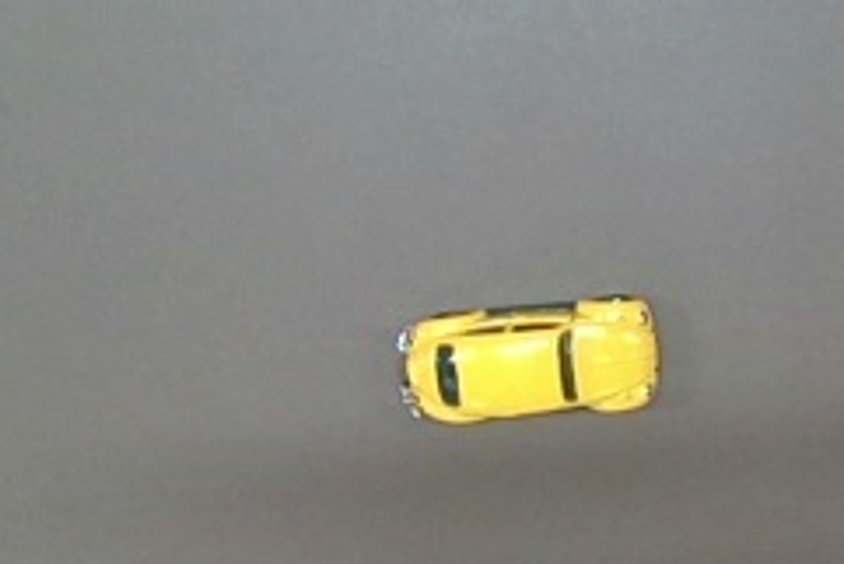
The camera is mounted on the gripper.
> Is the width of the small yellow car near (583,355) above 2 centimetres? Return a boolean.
true
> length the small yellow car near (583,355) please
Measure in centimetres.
Probably 10.6 centimetres.
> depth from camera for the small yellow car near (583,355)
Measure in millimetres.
Close to 564 millimetres.
